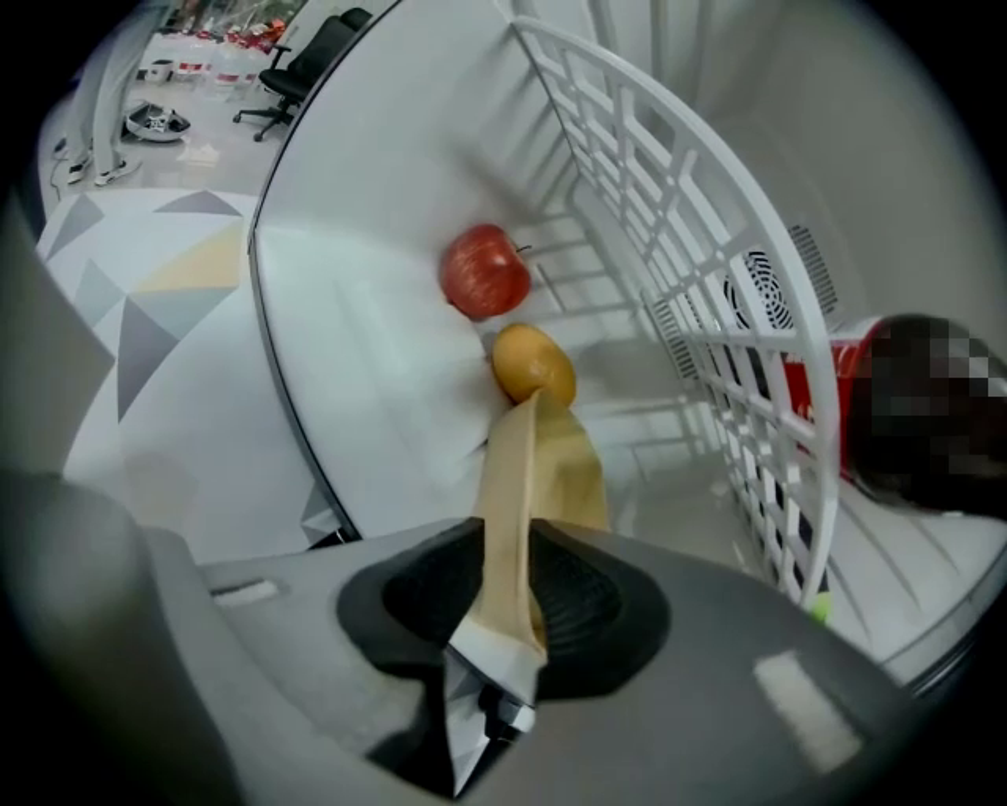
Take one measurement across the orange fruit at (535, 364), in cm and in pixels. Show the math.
Actual span ≈ 7.3 cm
Edge pixels: (491, 362), (572, 367)
Span in pixels = sqrt((572 - 491)^2 + (367 - 362)^2) = 81 px
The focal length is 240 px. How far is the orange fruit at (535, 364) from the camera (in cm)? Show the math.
Distance from the camera = focal length * actual span / span in pixels = 240 * 7.3 / 81 = 21.6 cm
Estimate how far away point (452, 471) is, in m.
0.144
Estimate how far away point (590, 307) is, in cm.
21.6
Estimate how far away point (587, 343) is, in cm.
22.5
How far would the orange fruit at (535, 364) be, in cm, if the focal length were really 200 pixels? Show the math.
Distance from the camera = focal length * actual span / span in pixels = 200 * 7.3 / 81 = 18.0 cm
